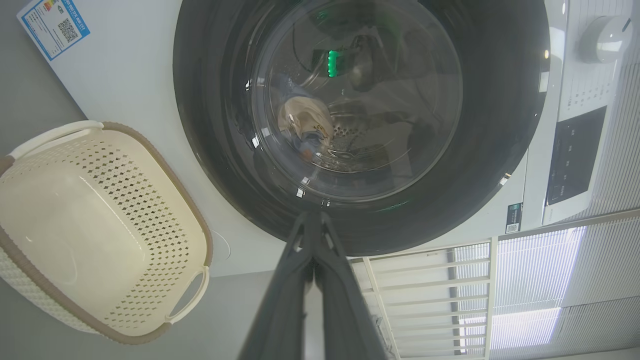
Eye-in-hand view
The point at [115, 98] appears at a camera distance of 15.2 inches.
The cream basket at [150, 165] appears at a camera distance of 16.3 inches.
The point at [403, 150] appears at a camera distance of 14.9 inches.
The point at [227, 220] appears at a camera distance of 19.6 inches.
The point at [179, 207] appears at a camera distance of 18.0 inches.
